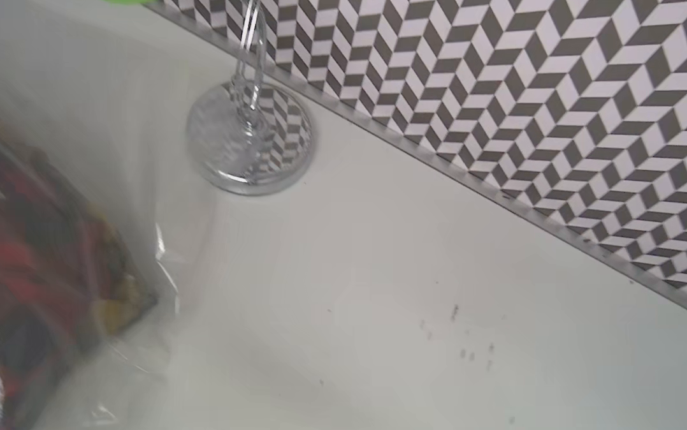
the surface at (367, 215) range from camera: 52.1 cm
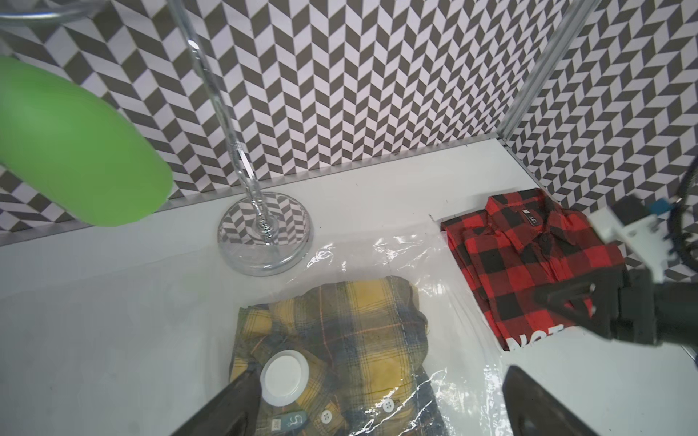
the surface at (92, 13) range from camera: 24.4 cm
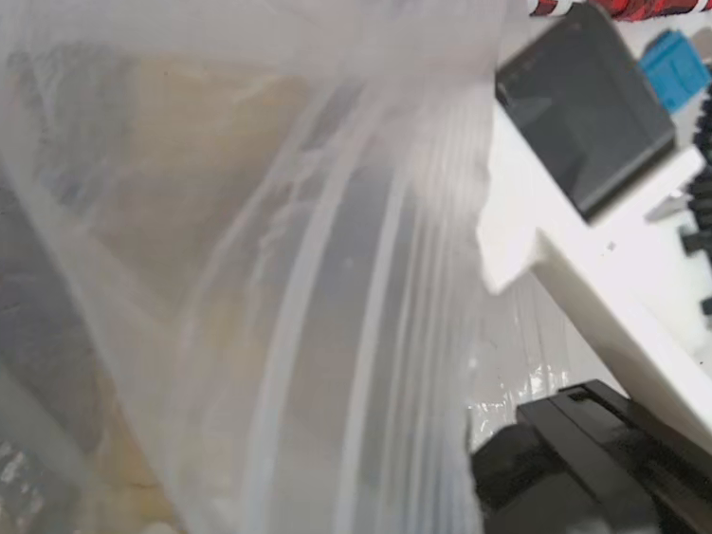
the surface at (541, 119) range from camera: 11.4 cm
